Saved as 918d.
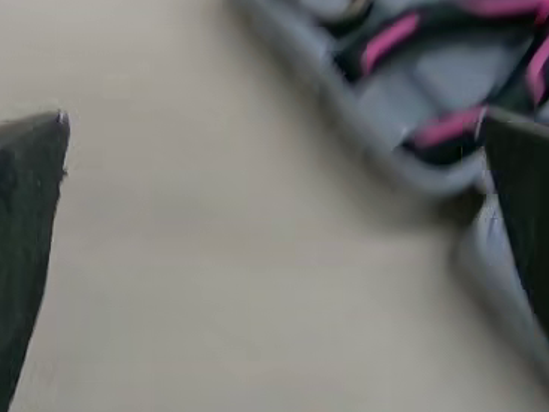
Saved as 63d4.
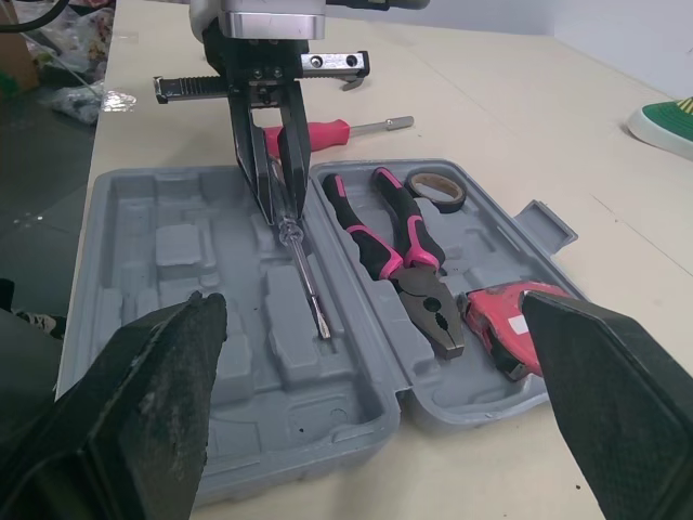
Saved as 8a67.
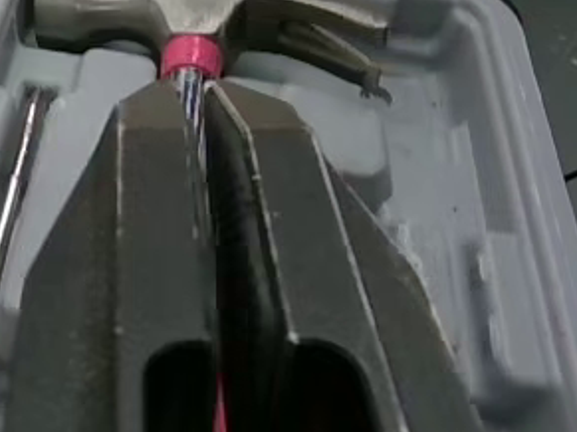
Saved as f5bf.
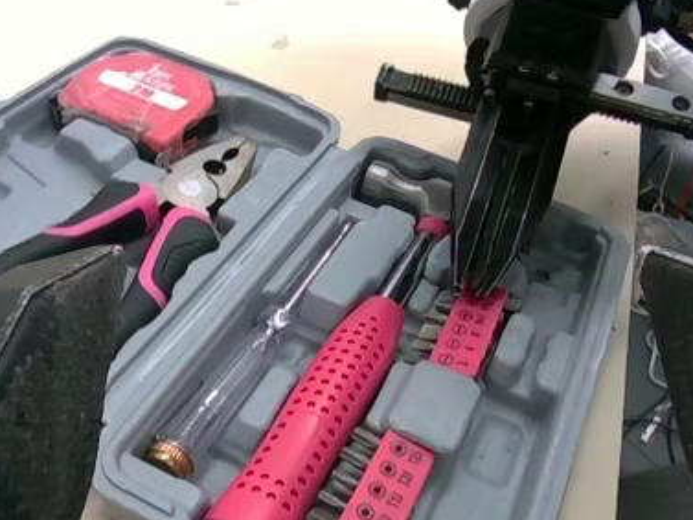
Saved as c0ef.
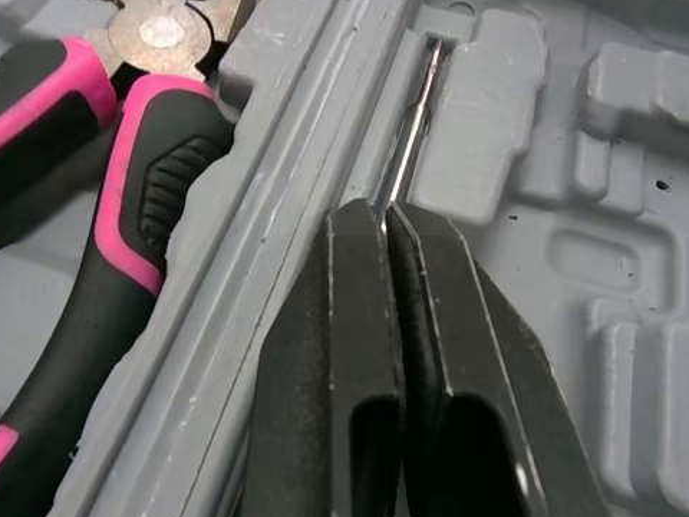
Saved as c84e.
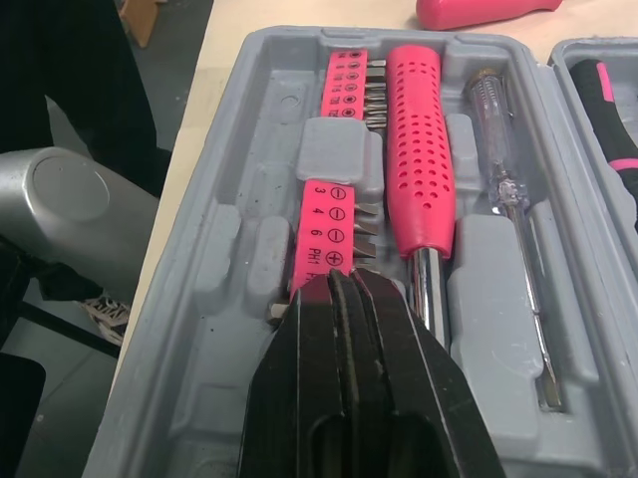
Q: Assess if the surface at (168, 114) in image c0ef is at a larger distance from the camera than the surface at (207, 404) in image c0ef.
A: Yes
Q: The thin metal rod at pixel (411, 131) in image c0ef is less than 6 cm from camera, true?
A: No
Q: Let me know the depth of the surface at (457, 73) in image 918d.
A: Close to 21.4 cm.
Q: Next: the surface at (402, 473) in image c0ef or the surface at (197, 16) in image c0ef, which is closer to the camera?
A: That's the surface at (402, 473) in image c0ef.
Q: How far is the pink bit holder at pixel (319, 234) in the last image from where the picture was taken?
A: 11.4 cm from the camera.
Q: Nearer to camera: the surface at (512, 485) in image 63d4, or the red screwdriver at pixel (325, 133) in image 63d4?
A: The nearer one is the surface at (512, 485) in image 63d4.
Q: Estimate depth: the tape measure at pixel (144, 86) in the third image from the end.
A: The depth is 33.4 cm.
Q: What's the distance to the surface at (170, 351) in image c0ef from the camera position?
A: Approximately 8.5 cm.
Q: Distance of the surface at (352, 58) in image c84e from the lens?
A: The depth is 16.2 cm.
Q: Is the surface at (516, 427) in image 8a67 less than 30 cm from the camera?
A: Yes
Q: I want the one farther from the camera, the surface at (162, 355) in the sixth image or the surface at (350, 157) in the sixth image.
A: It would be the surface at (350, 157) in the sixth image.
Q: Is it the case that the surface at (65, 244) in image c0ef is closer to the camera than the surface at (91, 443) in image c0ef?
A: No
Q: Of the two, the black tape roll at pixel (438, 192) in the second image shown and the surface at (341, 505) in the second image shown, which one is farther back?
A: I'd go with the black tape roll at pixel (438, 192) in the second image shown.
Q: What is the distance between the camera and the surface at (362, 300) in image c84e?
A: It's about 7.9 cm away.
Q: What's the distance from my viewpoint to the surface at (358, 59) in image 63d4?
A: Looks like 23.5 cm.
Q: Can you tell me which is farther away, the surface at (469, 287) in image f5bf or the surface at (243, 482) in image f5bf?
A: That's the surface at (469, 287) in image f5bf.
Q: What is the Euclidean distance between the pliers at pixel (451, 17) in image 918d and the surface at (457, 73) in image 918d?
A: I'd say 2.5 cm.
